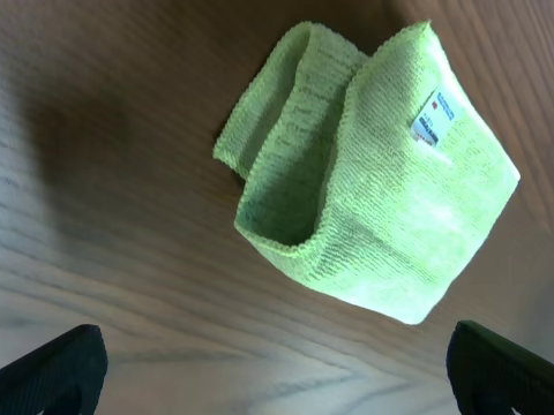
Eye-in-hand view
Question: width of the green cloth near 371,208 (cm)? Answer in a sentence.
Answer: Edge to edge, the green cloth near 371,208 spans 11.5 centimetres.

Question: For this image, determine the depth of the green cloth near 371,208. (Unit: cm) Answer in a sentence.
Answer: In camera coordinates, the green cloth near 371,208 has a depth of 16.5 centimetres.

